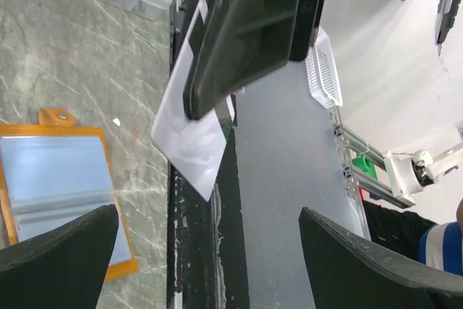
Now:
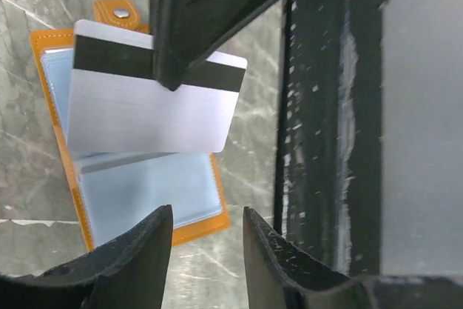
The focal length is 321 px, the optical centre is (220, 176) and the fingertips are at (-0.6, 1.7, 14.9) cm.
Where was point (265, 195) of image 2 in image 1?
[161, 249]
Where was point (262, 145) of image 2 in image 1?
[158, 213]
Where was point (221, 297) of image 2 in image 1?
out of view
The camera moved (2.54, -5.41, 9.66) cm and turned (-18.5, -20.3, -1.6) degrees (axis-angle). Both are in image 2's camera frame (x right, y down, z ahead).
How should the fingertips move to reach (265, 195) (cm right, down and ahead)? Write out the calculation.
Match in image 1: (161, 249)
Lens distortion: small
Without the rotation = (161, 249) rotated by (18.5, 20.3, 1.6) degrees = (276, 143)
Disparity in y = 143 - 195 = -52 px
Pixels from centre = 143 - 176 = -33 px
Depth = (focal length * move down - pixels from centre * move ahead) / disparity = (321 * (-5.41) - (-33) * 9.66) / (-52) = (-1736.61 - (-318.78)) / (-52) = -1417.83 / (-52) = 27.3 cm
Right of the camera = (x - centre x) * depth / focal length = (265 - 220) * 27.3 / 321 = 3.8 cm
Down from the camera = (y - centre y) * depth / focal length = (195 - 176) * 27.3 / 321 = 1.6 cm
Offset = (right, down, depth) - fingertips = (3.8, 1.6, 27.3) - (-0.6, 1.7, 14.9) = (4.4, -0.1, 12.4) cm
Between the fingers? no
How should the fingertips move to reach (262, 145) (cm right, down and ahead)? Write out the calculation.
Match in image 1: (158, 213)
Lens distortion: small
Without the rotation = (158, 213) rotated by (18.5, 20.3, 1.6) degrees = (274, 107)
Disparity in y = 107 - 145 = -38 px
Pixels from centre = 107 - 176 = -69 px
Depth = (focal length * move down - pixels from centre * move ahead) / disparity = (321 * (-5.41) - (-69) * 9.66) / (-38) = (-1736.61 - (-666.54)) / (-38) = -1070.07 / (-38) = 28.2 cm
Right of the camera = (x - centre x) * depth / focal length = (262 - 220) * 28.2 / 321 = 3.7 cm
Down from the camera = (y - centre y) * depth / focal length = (145 - 176) * 28.2 / 321 = -2.7 cm
Offset = (right, down, depth) - fingertips = (3.7, -2.7, 28.2) - (-0.6, 1.7, 14.9) = (4.3, -4.4, 13.3) cm
Between the fingers? no
